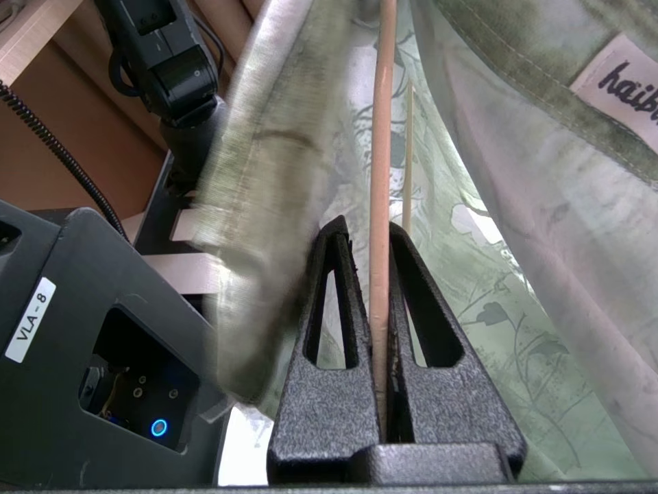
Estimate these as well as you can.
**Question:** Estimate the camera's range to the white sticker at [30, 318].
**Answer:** From the lens, the white sticker at [30, 318] is about 0.212 m away.

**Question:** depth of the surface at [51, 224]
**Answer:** The estimated depth of the surface at [51, 224] from the camera is 0.231 m.

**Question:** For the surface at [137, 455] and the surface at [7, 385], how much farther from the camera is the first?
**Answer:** Relative to the surface at [7, 385], the surface at [137, 455] is further back by 0.090 m.

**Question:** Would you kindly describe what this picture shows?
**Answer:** A black gripper is closed around a thin brown rod, with pale green patterned fabric hanging around it and dark robotic equipment on the left.

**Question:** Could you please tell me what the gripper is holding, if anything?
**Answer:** A thin, light brown rod.

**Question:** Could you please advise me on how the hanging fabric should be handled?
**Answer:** Hold it gently and move it slowly so that it doesn't snag or tear.

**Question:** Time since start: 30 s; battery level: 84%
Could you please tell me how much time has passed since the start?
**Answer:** 30 s

